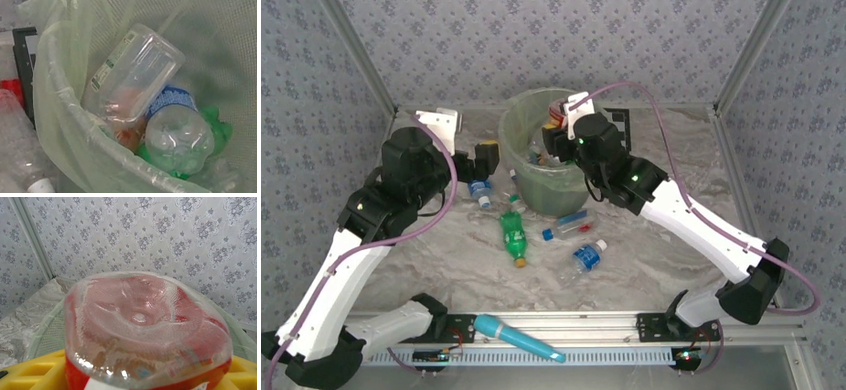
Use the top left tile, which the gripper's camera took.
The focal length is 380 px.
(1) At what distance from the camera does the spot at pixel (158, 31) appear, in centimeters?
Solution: 44.1 cm
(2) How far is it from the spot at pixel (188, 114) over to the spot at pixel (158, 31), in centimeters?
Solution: 11.2 cm
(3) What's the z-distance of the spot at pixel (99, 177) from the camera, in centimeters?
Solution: 24.9 cm
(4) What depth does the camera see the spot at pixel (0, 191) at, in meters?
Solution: 0.423 m
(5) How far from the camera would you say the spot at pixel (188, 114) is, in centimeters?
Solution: 37.9 cm
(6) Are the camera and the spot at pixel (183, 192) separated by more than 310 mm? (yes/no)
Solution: no
